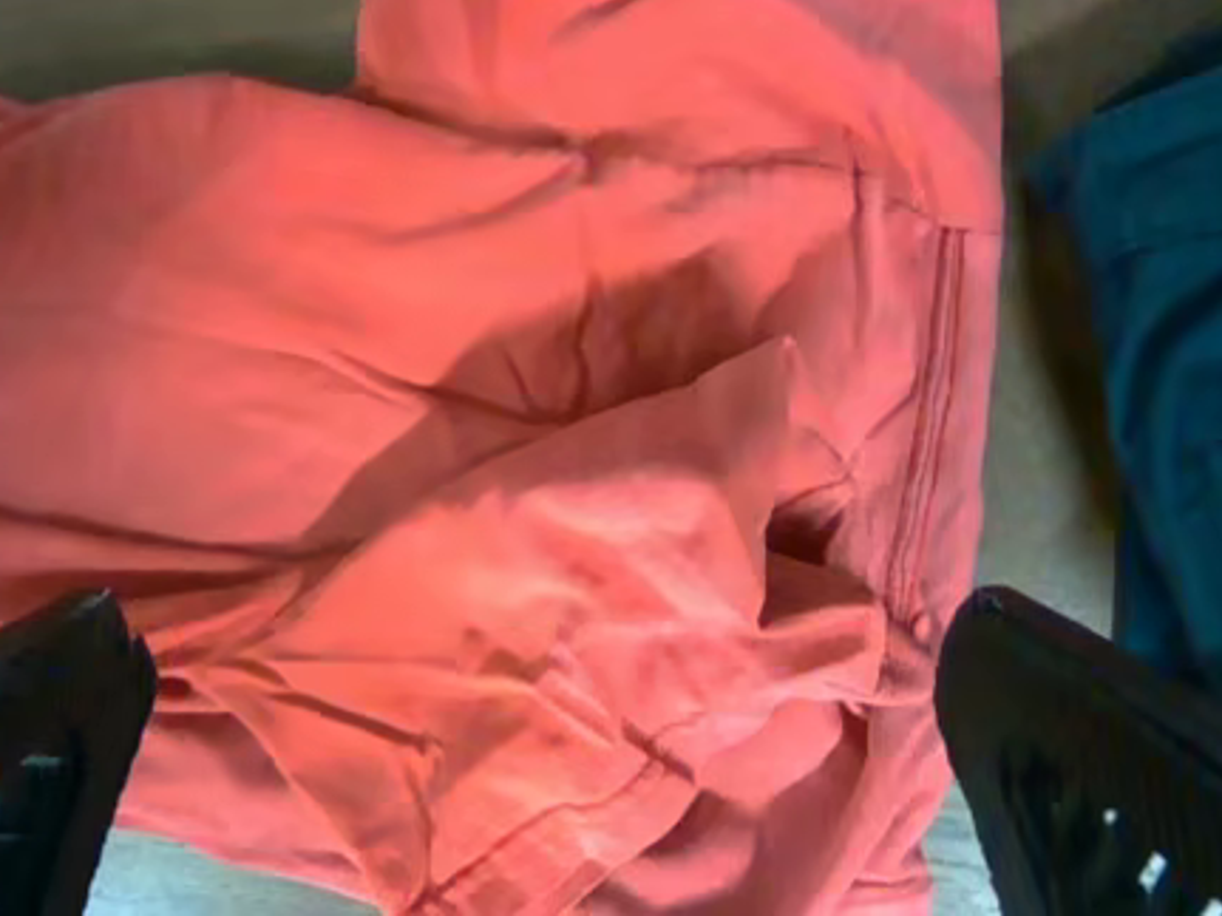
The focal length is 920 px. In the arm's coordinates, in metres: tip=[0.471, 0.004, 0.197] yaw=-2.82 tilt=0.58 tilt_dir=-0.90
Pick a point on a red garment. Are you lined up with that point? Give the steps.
Red garment: pixel (455, 372)
Spot straight below the gripper: (669, 601)
Offset right in the image ≈ -0.075 m
Offset up in the image ≈ 0.069 m
Image right, in the arm's axes = (cos(yaw), sin(yaw)) = (cos(-2.82), sin(-2.82)) = (-0.949, -0.316)
Image up, in the arm's axes = (-sin(yaw), cos(yaw)) = (0.316, -0.949)
Move = offset right * image right + offset up * image up = -0.075 * (-0.949, -0.316) + 0.069 * (0.316, -0.949) = (0.093, -0.042) m
Target = tip + move = (0.471, 0.004) + (0.093, -0.042) = (0.564, -0.038) m
Distance to move = sqrt(0.093^2 + (-0.042)^2) = 0.102 m
Lined up (within 0.02 m)? 0.102 >= 0.02, so no
